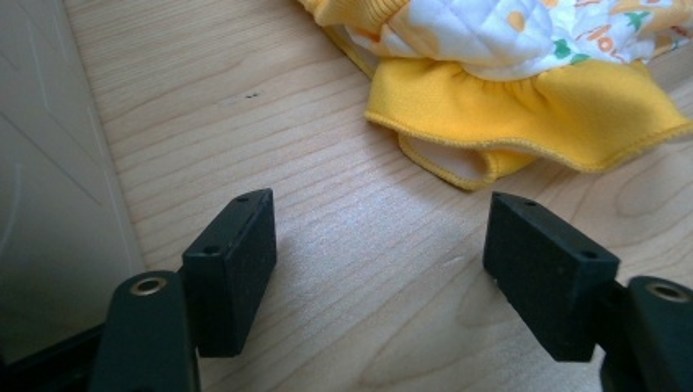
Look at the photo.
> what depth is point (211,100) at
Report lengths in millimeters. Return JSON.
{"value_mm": 137}
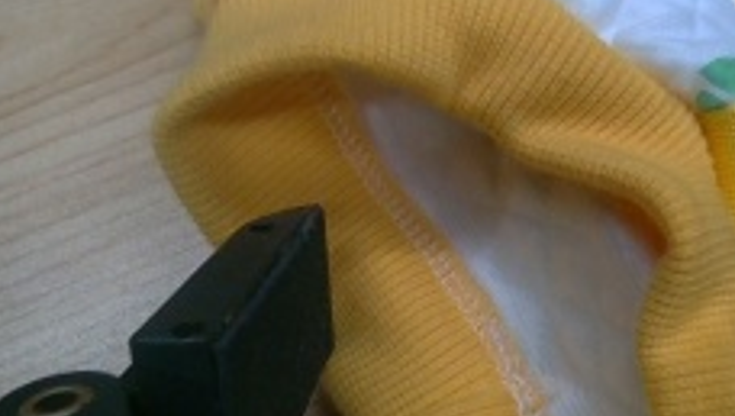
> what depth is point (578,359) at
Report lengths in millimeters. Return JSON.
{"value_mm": 95}
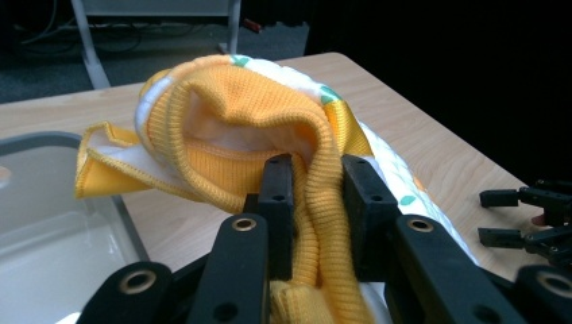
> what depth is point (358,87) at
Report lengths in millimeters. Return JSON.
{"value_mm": 540}
